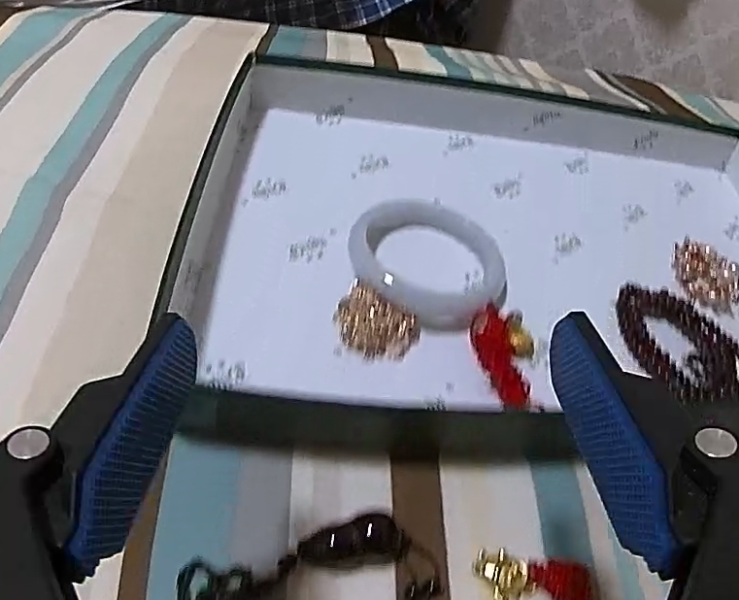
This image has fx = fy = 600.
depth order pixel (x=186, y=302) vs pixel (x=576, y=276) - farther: pixel (x=576, y=276)
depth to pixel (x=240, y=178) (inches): 11.2
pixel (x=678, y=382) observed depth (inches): 9.0
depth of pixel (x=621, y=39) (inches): 34.3
